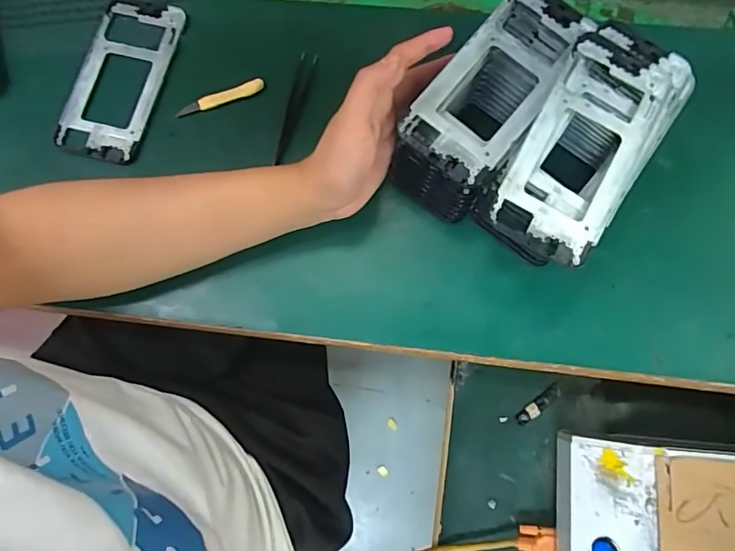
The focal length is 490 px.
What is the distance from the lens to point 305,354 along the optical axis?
0.573 m

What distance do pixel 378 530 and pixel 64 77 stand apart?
0.996m

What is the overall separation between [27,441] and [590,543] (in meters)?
0.408

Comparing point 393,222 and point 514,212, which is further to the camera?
point 393,222

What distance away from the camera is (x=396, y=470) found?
1.072 meters

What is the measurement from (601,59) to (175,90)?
1.140 feet

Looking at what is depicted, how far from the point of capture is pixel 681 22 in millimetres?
434

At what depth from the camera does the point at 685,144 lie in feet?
1.341

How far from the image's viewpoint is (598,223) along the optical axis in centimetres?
33.2

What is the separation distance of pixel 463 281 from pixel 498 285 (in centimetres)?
2.8

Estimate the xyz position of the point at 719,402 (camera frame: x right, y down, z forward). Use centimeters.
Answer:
(35.2, 12.7, 48.6)

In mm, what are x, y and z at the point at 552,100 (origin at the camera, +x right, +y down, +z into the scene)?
(128, -121, 339)

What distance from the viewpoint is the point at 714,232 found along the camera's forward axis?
0.397 metres

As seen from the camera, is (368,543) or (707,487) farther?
(368,543)

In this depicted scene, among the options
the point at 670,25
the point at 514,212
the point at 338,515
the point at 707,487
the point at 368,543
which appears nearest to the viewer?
the point at 514,212

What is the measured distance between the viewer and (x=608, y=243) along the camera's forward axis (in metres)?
0.395

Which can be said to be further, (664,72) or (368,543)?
(368,543)

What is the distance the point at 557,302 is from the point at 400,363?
76.6 centimetres

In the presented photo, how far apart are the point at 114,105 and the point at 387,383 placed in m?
0.839

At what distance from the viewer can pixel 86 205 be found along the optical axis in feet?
1.152

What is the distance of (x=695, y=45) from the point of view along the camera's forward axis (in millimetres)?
428

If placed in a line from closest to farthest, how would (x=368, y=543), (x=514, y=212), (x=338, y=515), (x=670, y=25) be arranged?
(x=514, y=212)
(x=670, y=25)
(x=338, y=515)
(x=368, y=543)

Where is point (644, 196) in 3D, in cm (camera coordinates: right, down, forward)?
(23.0, -6.5, 40.6)
